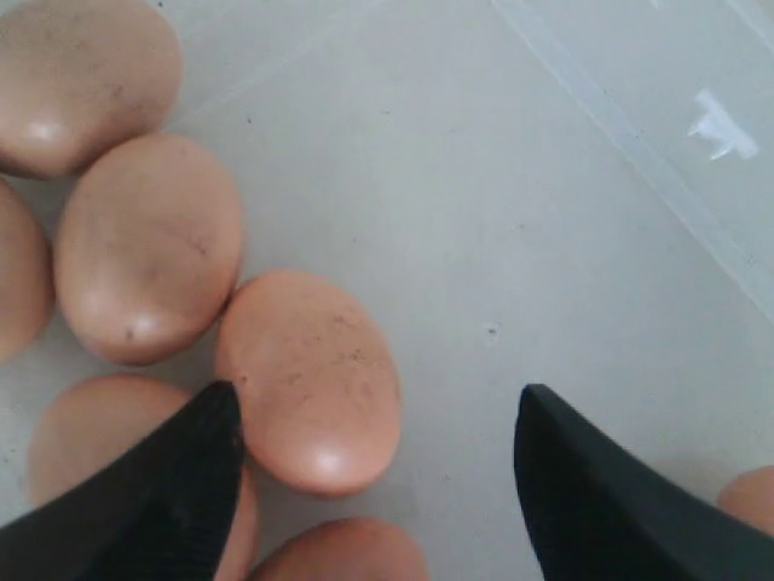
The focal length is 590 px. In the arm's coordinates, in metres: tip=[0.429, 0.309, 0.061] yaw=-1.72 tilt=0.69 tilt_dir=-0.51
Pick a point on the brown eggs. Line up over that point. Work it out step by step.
Brown eggs: at (308, 383)
Spot straight below the gripper: (372, 424)
Offset right in the picture ≈ -0.014 m
Offset up in the picture ≈ 0.008 m
Picture right, in the arm's axes = (cos(yaw), sin(yaw)) = (cos(-1.72), sin(-1.72)) = (-0.149, -0.989)
Picture up, in the arm's axes = (-sin(yaw), cos(yaw)) = (0.989, -0.149)
Move = offset right × picture right + offset up × picture up = -0.014 × (-0.149, -0.989) + 0.008 × (0.989, -0.149) = (0.010, 0.013) m
Goal = tip + move = (0.429, 0.309) + (0.010, 0.013) = (0.439, 0.322) m
Length of the move = √(0.010² + 0.013²) = 0.016 m
Already lined up (within 0.02 m)? 0.016 < 0.02, so yes
